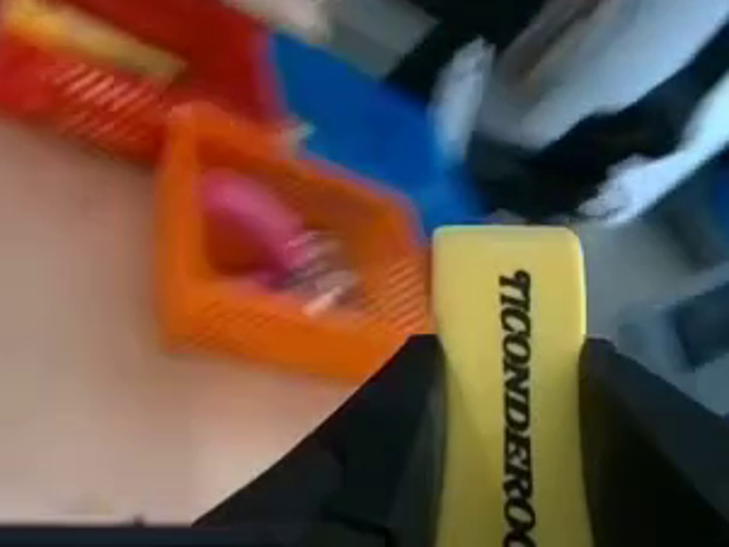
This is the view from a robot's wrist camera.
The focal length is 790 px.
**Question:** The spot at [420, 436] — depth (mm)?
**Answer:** Its depth is about 78 millimeters.

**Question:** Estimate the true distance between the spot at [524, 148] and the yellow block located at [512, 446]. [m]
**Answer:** Close to 0.727 meters.

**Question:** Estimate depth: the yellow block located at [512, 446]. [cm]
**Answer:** Looks like 9.6 centimeters.

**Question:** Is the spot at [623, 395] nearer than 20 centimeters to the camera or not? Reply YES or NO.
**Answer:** YES

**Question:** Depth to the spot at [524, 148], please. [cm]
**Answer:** I'd say 79.2 centimeters.

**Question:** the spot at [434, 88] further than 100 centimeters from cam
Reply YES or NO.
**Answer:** NO

